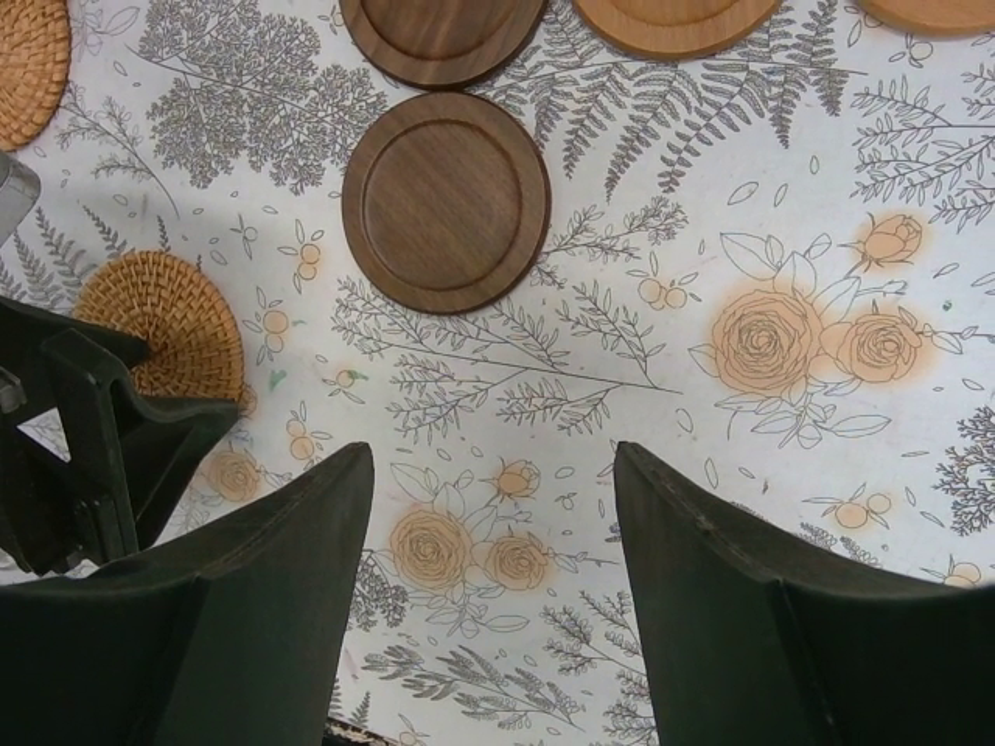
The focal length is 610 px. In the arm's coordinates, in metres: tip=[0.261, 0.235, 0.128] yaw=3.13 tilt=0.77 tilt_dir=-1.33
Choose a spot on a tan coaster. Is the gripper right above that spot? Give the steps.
Tan coaster: pixel (664, 30)
Going straight down, the gripper lands at: (561, 391)
Error right in the image ≈ 0.037 m
Error up in the image ≈ 0.136 m
Image right, in the arm's axes = (cos(yaw), sin(yaw)) = (cos(3.13), sin(3.13)) = (-1.000, 0.012)
Image up, in the arm's axes = (-sin(yaw), cos(yaw)) = (-0.012, -1.000)
Move = error right × image right + error up × image up = 0.037 × (-1.000, 0.012) + 0.136 × (-0.012, -1.000) = (-0.039, -0.136) m
New position = tip + move = (0.261, 0.235) + (-0.039, -0.136) = (0.222, 0.099) m
Distance to move = √((-0.039)² + (-0.136)²) = 0.141 m
Lined up (within 0.02 m)? 0.141 ≥ 0.02, so no
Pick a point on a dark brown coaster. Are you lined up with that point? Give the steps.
Dark brown coaster: pixel (446, 201)
Going straight down, the gripper lands at: (561, 391)
Error right in the image ≈ -0.047 m
Error up in the image ≈ 0.078 m
Image right, in the arm's axes = (cos(yaw), sin(yaw)) = (cos(3.13), sin(3.13)) = (-1.000, 0.012)
Image up, in the arm's axes = (-sin(yaw), cos(yaw)) = (-0.012, -1.000)
Move = error right × image right + error up × image up = -0.047 × (-1.000, 0.012) + 0.078 × (-0.012, -1.000) = (0.046, -0.079) m
New position = tip + move = (0.261, 0.235) + (0.046, -0.079) = (0.307, 0.156) m
Distance to move = √(0.046² + (-0.079)²) = 0.091 m
Lined up (within 0.02 m)? 0.091 ≥ 0.02, so no
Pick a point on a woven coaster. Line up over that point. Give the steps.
Woven coaster: pixel (25, 38)
Going straight down, the gripper lands at: (561, 391)
Error right in the image ≈ -0.255 m
Error up in the image ≈ 0.161 m
Image right, in the arm's axes = (cos(yaw), sin(yaw)) = (cos(3.13), sin(3.13)) = (-1.000, 0.012)
Image up, in the arm's axes = (-sin(yaw), cos(yaw)) = (-0.012, -1.000)
Move = error right × image right + error up × image up = -0.255 × (-1.000, 0.012) + 0.161 × (-0.012, -1.000) = (0.253, -0.164) m
New position = tip + move = (0.261, 0.235) + (0.253, -0.164) = (0.514, 0.071) m
Distance to move = √(0.253² + (-0.164)²) = 0.302 m
Lined up before the move (within 0.02 m)? 0.302 ≥ 0.02, so no
